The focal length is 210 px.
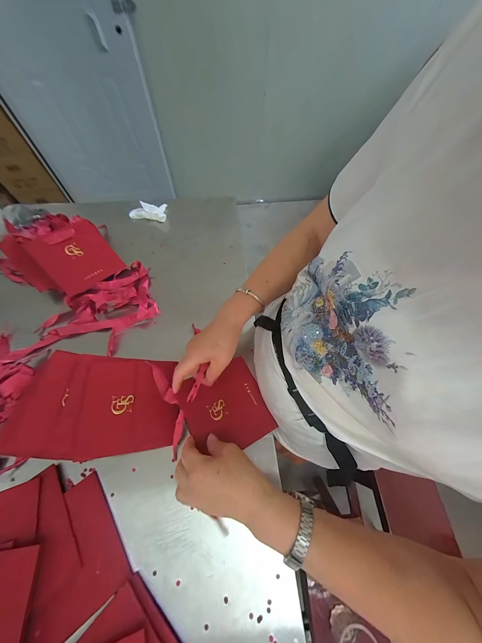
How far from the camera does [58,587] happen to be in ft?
0.839

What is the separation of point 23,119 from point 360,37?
171.6cm

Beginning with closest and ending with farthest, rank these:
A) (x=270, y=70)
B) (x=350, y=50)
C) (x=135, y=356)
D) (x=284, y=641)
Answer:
1. (x=284, y=641)
2. (x=270, y=70)
3. (x=350, y=50)
4. (x=135, y=356)

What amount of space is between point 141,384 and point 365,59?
2.242 feet

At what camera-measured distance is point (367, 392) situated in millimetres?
183

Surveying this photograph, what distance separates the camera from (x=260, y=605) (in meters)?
0.264

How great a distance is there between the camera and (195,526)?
0.971ft

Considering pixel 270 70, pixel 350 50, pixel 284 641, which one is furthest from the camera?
pixel 350 50

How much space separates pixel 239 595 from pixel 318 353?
1.069 ft

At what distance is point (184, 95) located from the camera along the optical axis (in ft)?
0.797

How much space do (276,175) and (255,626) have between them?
77.7cm

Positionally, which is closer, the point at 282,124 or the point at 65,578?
the point at 65,578

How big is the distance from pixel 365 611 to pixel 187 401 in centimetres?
27.4

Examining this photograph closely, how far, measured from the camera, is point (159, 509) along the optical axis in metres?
0.305

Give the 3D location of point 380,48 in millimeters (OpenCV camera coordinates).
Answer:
(240, -470, 360)

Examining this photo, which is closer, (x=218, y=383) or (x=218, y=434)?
(x=218, y=434)

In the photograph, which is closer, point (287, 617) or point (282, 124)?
point (287, 617)

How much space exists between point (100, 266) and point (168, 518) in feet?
1.704

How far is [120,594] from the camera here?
0.261 m

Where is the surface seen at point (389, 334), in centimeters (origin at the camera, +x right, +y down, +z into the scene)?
(11.3, 1.0, 16.0)

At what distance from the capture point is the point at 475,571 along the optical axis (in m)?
0.177

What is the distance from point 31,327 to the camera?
47.8 centimetres

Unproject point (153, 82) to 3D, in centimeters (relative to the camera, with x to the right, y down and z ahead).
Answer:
(-8.6, -23.5, 20.6)
